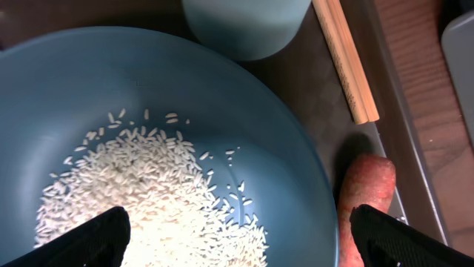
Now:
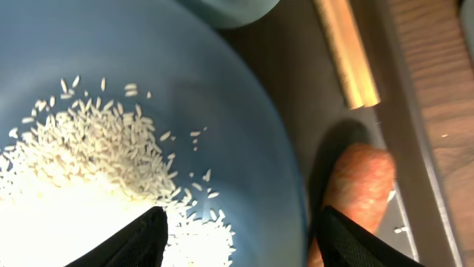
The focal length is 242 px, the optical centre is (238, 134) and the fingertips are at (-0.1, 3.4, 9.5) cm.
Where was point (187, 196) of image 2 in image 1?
[226, 205]
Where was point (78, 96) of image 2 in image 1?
[125, 126]
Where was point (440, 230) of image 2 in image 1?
[431, 217]
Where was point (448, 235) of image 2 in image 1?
[438, 221]
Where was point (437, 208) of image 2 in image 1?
[429, 201]
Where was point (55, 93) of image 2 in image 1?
[104, 125]
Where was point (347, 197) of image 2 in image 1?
[361, 198]
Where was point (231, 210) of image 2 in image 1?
[263, 213]
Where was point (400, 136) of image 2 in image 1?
[397, 145]
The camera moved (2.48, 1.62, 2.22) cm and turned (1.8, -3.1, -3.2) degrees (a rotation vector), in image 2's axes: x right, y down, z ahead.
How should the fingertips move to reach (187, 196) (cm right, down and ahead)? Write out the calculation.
Same point in image 1: (226, 205)
Lens distortion: small
With the camera's turn undone = (226, 205) rotated by (-1.8, 3.1, 3.2) degrees = (235, 213)
Parallax in x = 235 - 187 = 48 px
Pixels from centre = 235 - 238 = -3 px
Depth = (focal length * move right - pixels from centre * move ahead) / parallax = (242 * 2.48 - (-3) * 2.22) / 48 = (600.16 - (-6.66)) / 48 = 606.82 / 48 = 12.6 cm
Right of the camera = (x - centre x) * depth / focal length = (187 - 238) * 12.6 / 242 = -2.7 cm
Down from the camera = (y - centre y) * depth / focal length = (196 - 134) * 12.6 / 242 = 3.2 cm
From the fingertips = (right, down, depth) - fingertips = (-2.7, 3.2, 12.6) - (-0.1, 3.4, 9.5) = (-2.6, -0.2, 3.1) cm
Would closing now pinch that exact spot? no
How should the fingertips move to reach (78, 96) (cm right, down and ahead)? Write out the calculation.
Same point in image 1: (125, 126)
Lens distortion: small
With the camera's turn undone = (125, 126) rotated by (-1.8, 3.1, 3.2) degrees = (141, 128)
Parallax in x = 141 - 78 = 63 px
Pixels from centre = 141 - 238 = -97 px
Depth = (focal length * move right - pixels from centre * move ahead) / parallax = (242 * 2.48 - (-97) * 2.22) / 63 = (600.16 - (-215.34)) / 63 = 815.5 / 63 = 12.9 cm
Right of the camera = (x - centre x) * depth / focal length = (78 - 238) * 12.9 / 242 = -8.5 cm
Down from the camera = (y - centre y) * depth / focal length = (96 - 134) * 12.9 / 242 = -2.0 cm
From the fingertips = (right, down, depth) - fingertips = (-8.5, -2.0, 12.9) - (-0.1, 3.4, 9.5) = (-8.4, -5.4, 3.4) cm
Would closing now pinch that exact spot? no
